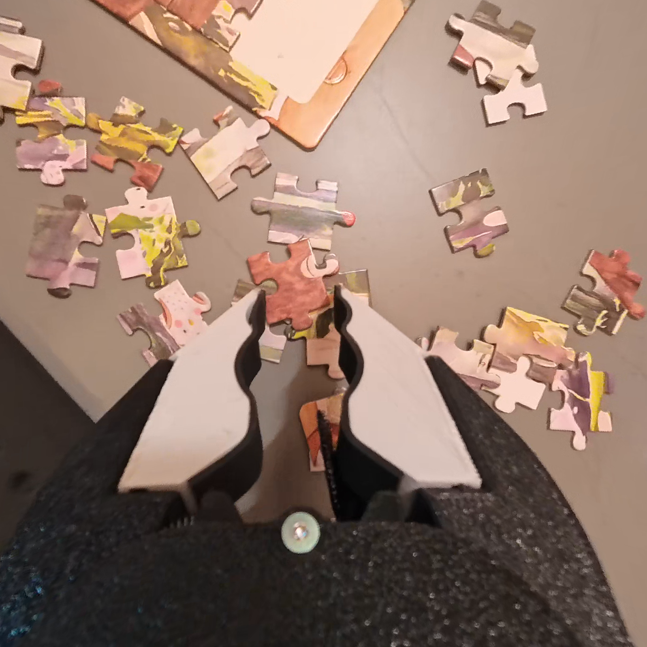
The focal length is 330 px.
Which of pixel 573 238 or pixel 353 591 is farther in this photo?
pixel 573 238

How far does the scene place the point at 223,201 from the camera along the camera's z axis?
15.7 cm

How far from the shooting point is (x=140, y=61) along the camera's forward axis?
0.151 m

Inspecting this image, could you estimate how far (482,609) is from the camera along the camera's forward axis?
0.147 feet

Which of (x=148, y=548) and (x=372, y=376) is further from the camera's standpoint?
(x=372, y=376)

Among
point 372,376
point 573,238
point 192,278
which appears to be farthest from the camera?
point 573,238

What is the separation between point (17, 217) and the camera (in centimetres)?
14.5

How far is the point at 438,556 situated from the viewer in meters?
0.050

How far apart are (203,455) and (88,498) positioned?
0.82 inches

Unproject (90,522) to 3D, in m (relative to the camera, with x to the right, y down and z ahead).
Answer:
(-0.040, 0.034, 0.054)

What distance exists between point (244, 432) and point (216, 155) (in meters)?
0.139

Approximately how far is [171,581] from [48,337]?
0.499ft

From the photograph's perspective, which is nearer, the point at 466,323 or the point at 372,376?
the point at 372,376

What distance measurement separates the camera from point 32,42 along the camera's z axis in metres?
0.143

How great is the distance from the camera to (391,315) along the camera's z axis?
16.6 cm

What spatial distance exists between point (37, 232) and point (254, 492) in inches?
6.34

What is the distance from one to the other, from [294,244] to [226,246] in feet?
0.109

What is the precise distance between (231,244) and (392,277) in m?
0.082

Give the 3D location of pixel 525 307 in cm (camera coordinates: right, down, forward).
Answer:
(10.4, -0.9, 17.5)

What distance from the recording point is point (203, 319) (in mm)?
156

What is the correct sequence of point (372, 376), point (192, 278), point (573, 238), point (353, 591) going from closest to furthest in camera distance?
point (353, 591) < point (372, 376) < point (192, 278) < point (573, 238)

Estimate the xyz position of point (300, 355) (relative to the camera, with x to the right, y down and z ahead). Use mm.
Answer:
(-12, 15, 161)

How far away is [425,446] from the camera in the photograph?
71mm
